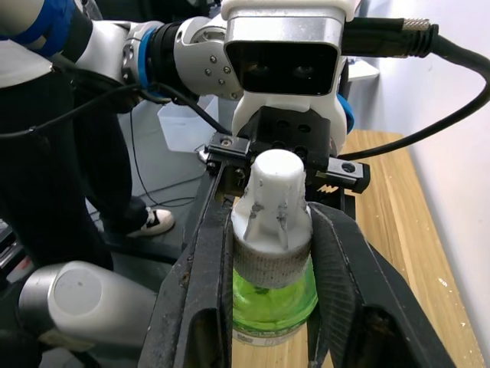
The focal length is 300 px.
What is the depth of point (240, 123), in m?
0.170
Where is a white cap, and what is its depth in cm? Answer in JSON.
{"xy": [271, 218], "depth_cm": 8.4}
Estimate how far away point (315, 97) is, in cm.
15.1
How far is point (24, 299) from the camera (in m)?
0.310
